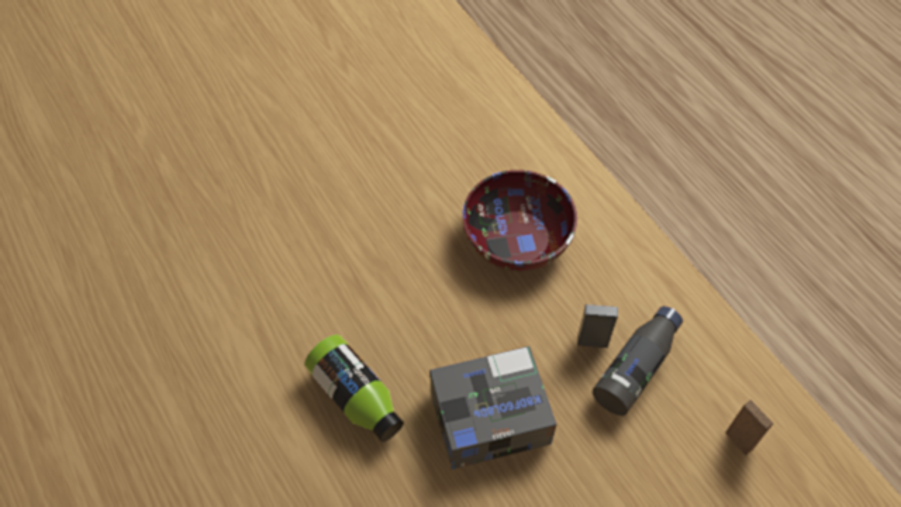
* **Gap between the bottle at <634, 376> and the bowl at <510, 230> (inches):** 4.6
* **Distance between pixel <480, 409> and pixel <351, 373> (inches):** 5.4
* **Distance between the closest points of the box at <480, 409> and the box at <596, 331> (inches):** 2.5
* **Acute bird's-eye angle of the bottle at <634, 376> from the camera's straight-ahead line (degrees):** 37
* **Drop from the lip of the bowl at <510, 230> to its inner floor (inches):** 1.7
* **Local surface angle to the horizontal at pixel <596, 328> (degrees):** 90
